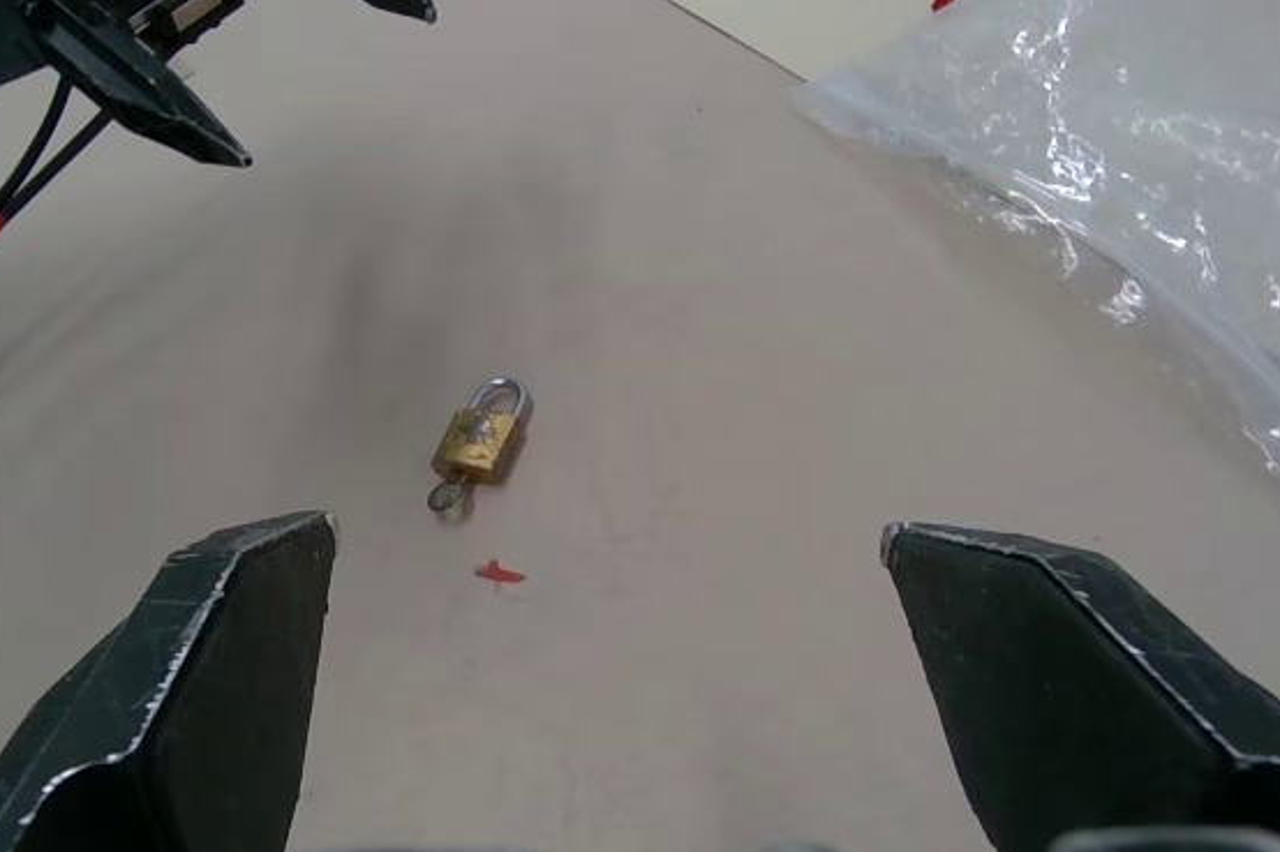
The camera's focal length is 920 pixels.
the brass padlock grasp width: 2.3 cm
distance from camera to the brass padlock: 28.9 cm
